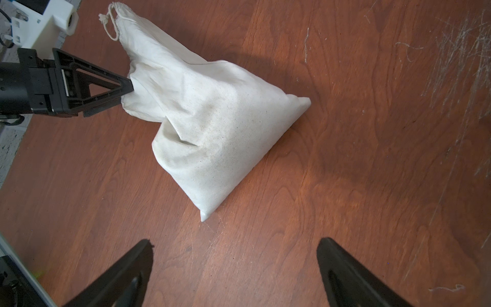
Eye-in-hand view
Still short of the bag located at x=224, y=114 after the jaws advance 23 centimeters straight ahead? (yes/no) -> No
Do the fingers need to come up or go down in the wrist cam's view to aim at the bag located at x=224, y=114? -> up
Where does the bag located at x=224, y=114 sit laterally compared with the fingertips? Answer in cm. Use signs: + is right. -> -1.4
